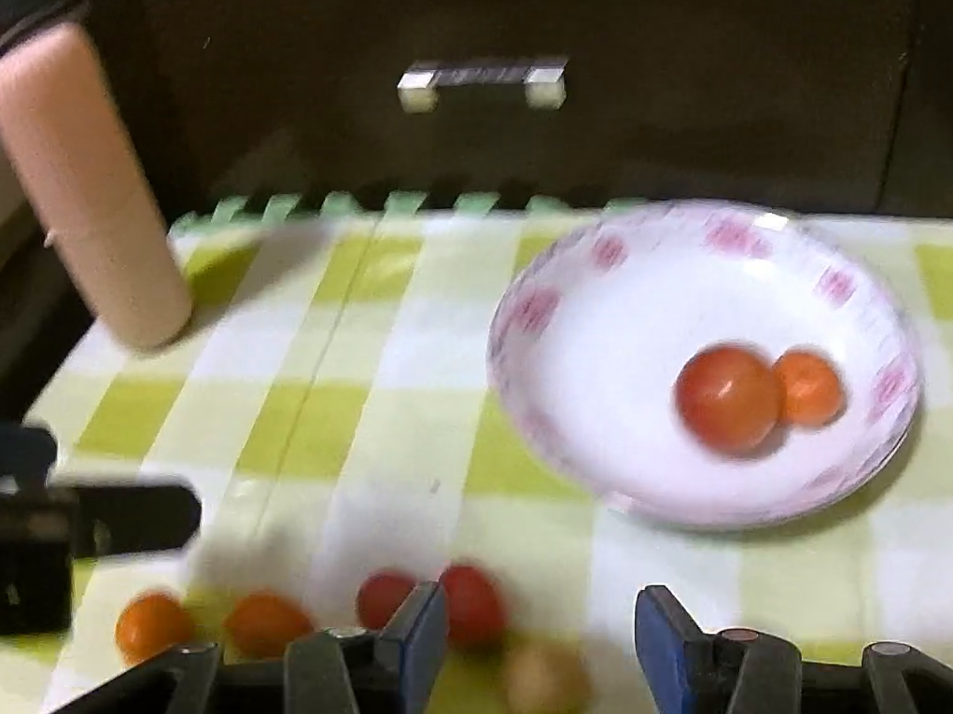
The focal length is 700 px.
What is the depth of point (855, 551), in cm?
24.9
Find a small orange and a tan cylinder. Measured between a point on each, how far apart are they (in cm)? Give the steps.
Small orange: at (810, 383), depth ≈ 26.2 cm
Tan cylinder: at (53, 113), depth ≈ 23.3 cm
Offset across the image ≈ 35.0 cm
Depth offset = 26.2 − 23.3 = 2.9 cm
Total distance = √(offset across the image² + depth offset²) = √(35.0² + 2.9²) = 35.1 cm
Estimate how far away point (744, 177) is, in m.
0.36
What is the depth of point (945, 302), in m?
0.32
